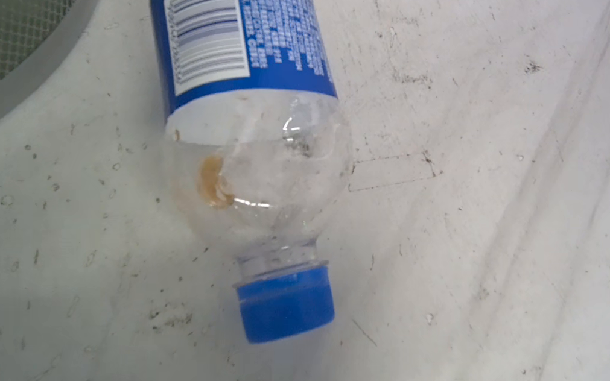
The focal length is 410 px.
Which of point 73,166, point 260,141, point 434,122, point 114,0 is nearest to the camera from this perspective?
point 260,141

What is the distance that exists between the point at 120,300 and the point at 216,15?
0.312ft

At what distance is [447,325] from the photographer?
17.1cm

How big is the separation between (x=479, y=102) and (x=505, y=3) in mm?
74

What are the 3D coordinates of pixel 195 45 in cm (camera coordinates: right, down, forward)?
(-3.2, -4.1, 12.6)

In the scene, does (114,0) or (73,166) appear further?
(114,0)

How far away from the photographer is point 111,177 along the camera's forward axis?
158 mm

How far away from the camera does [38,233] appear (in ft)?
0.48

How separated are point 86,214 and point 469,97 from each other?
7.19 inches

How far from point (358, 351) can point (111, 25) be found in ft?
0.52

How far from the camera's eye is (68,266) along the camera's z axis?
147 mm

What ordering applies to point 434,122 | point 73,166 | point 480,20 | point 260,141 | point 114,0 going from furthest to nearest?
1. point 480,20
2. point 434,122
3. point 114,0
4. point 73,166
5. point 260,141

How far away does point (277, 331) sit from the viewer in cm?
12.5

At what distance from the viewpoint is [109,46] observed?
0.17 m

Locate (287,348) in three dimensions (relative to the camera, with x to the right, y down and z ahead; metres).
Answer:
(-0.006, 0.055, 0.155)

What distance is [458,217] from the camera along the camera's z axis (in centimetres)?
18.7

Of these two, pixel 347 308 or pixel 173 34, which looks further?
pixel 347 308

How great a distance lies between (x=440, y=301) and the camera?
17.4cm

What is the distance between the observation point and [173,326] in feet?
0.49

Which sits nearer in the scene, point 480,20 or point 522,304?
point 522,304

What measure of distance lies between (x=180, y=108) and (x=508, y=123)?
0.17m

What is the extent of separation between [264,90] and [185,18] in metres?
0.03

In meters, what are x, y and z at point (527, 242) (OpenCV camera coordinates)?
(0.111, 0.024, 0.193)
